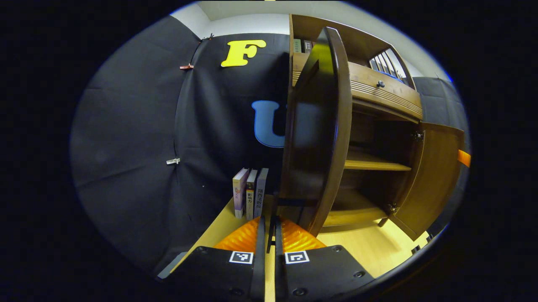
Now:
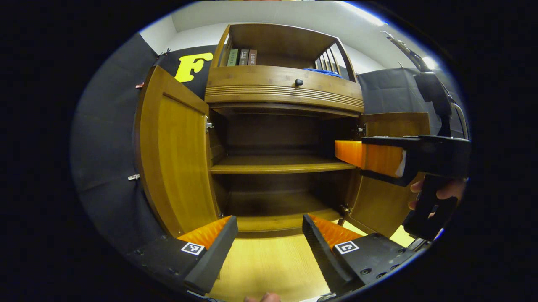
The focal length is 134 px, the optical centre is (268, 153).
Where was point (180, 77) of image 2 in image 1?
[233, 61]
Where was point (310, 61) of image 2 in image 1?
[365, 60]
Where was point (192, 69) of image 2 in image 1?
[245, 54]
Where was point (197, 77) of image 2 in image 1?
[252, 62]
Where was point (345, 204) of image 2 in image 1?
[392, 204]
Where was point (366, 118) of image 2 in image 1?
[425, 126]
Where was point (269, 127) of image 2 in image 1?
hidden
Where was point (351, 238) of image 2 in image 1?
on the gripper
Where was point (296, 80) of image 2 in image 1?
[379, 82]
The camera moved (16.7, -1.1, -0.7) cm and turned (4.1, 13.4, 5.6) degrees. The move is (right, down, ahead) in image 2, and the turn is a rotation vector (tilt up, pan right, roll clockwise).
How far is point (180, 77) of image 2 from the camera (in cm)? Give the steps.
In image 1: (233, 61)
Lens distortion: too large to triangulate
Depth ~ 67.2 cm
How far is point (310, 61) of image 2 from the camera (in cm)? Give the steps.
In image 1: (365, 60)
Lens distortion: too large to triangulate
Depth ~ 74.9 cm
